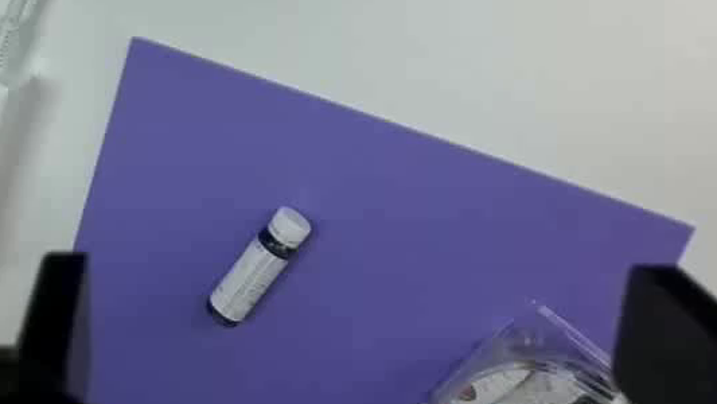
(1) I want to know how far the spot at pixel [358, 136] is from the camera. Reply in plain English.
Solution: The spot at pixel [358, 136] is at a depth of 22.5 in.
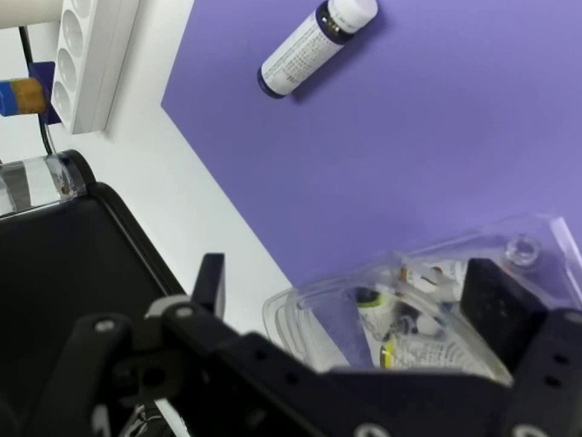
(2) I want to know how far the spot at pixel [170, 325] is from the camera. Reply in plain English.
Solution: The spot at pixel [170, 325] is at a depth of 4.3 in.
